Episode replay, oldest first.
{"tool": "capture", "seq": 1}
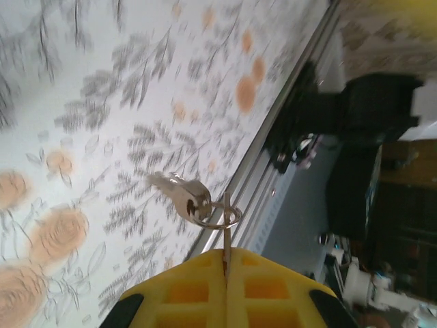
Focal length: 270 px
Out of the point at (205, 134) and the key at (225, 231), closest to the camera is the key at (225, 231).
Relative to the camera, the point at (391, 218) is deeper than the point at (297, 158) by 320 centimeters.
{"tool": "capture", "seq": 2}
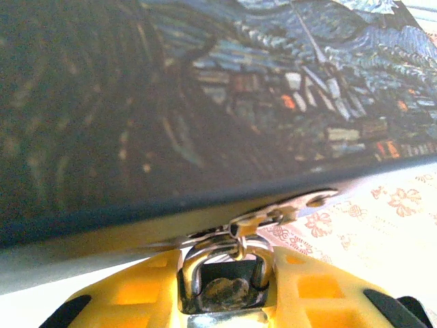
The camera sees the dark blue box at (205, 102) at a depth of 6 centimeters.
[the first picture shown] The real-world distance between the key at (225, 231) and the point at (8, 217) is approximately 11 centimeters.
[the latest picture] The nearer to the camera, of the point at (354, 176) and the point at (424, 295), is the point at (354, 176).
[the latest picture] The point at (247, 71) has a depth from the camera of 7 centimeters.
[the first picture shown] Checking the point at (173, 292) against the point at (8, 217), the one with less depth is the point at (173, 292).
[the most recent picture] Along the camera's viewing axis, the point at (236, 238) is 8 centimeters out.
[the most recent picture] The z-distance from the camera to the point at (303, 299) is 6 centimeters.
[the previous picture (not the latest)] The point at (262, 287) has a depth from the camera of 7 centimeters.
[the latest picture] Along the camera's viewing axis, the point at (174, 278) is 7 centimeters out.
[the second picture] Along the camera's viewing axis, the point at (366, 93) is 7 centimeters out.
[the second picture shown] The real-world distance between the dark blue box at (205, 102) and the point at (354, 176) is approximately 4 centimeters.
